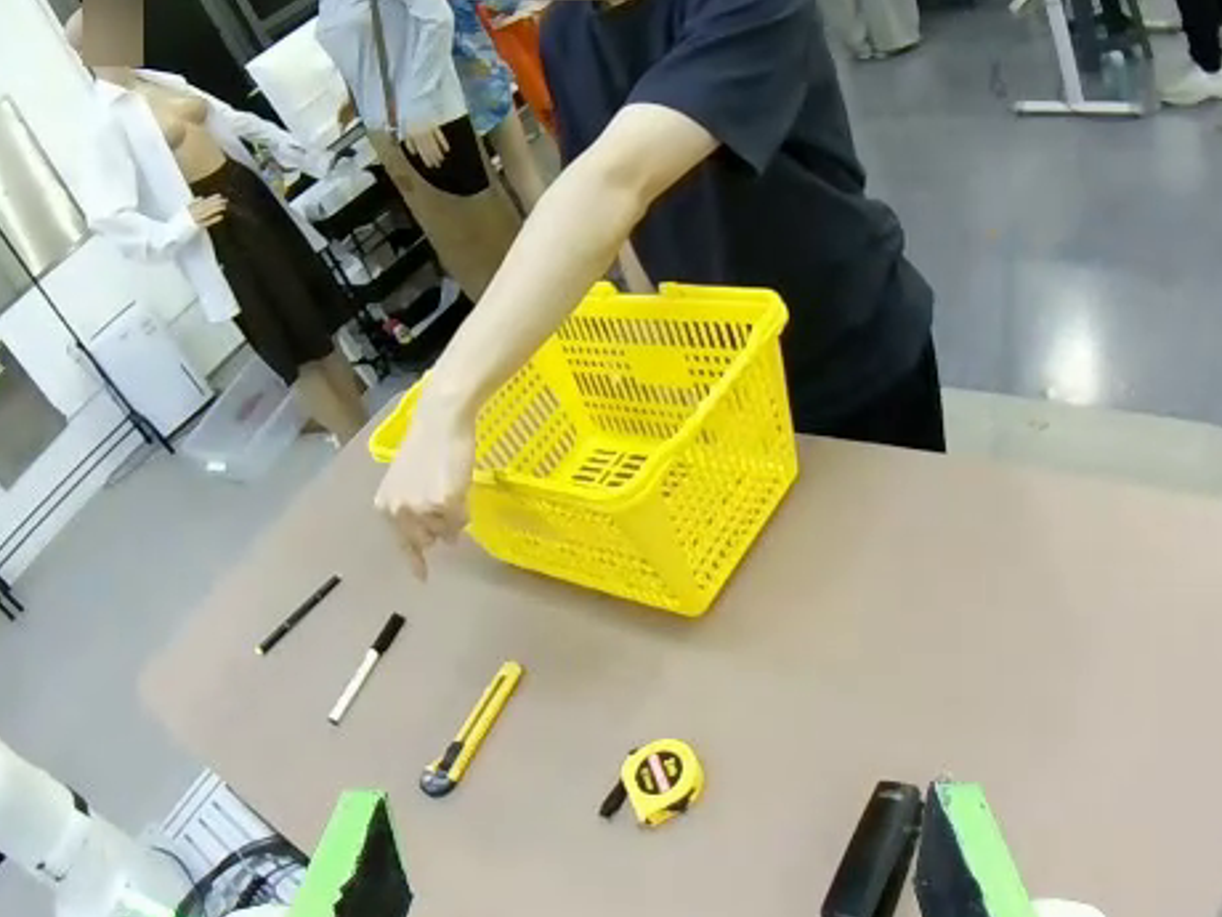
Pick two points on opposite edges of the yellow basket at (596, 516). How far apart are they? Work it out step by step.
Real span ~ 28.3 cm
Edge pixels: (626, 595), (644, 295)
Span in the image = sqrt((644 - 626)**2 + (595 - 295)**2) = 301 px
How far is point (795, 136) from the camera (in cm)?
86.1
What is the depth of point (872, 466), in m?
0.88
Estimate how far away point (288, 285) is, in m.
2.36
